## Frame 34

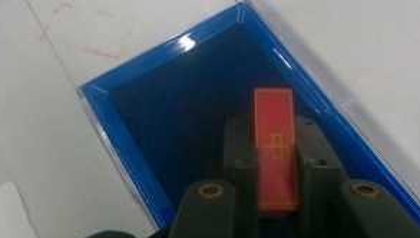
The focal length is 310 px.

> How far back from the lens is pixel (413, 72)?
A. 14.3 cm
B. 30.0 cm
A
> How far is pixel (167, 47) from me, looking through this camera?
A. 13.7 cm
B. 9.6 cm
A
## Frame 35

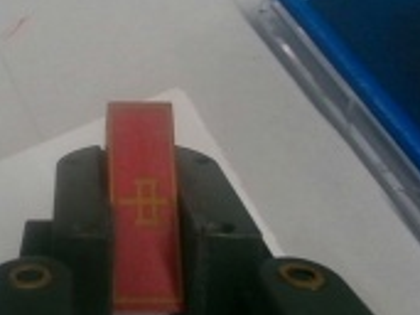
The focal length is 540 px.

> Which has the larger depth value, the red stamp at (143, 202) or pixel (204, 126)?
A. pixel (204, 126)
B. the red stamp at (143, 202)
A
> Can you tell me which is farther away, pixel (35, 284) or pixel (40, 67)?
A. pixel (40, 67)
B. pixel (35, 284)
A
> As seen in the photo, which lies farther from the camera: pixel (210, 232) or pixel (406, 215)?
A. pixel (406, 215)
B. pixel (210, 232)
A
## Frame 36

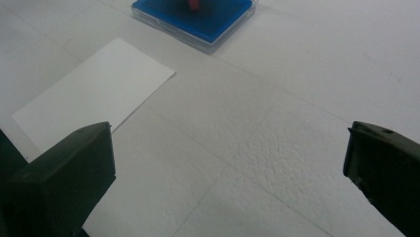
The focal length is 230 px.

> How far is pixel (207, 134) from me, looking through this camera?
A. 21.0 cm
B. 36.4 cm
A
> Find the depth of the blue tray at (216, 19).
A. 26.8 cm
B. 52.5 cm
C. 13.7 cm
A
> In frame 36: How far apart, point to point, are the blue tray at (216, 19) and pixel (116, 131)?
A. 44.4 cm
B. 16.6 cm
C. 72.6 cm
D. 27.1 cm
B
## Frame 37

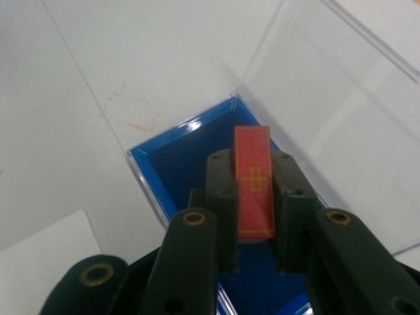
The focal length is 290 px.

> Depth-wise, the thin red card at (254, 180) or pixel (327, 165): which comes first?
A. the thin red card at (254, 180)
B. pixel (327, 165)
A
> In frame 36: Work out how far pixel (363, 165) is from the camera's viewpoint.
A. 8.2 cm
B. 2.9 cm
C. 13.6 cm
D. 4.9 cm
A
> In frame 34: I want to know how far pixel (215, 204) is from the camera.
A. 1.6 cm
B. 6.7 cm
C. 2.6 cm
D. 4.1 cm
B
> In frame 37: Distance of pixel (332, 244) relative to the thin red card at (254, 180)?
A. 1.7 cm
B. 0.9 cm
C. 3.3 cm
C
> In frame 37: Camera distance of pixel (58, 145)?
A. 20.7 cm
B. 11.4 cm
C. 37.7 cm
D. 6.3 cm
A
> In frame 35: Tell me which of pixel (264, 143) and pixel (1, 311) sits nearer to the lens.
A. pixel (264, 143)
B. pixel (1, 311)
B
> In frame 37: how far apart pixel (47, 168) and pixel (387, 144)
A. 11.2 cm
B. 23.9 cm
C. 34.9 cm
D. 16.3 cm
B
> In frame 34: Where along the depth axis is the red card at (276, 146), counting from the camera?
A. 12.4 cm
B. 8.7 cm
B
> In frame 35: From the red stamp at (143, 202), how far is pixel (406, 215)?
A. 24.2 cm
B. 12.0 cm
B
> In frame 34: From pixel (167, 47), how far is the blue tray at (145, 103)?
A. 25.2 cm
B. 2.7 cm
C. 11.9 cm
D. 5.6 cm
B
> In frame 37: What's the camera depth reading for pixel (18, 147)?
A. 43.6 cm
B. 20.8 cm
B
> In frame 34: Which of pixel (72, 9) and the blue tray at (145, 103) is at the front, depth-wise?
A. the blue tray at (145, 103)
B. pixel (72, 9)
A
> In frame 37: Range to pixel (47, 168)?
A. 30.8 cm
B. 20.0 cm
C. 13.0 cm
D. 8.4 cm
B
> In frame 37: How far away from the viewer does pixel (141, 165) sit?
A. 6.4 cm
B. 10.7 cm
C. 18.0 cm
C
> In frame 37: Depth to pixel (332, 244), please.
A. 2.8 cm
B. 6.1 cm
B
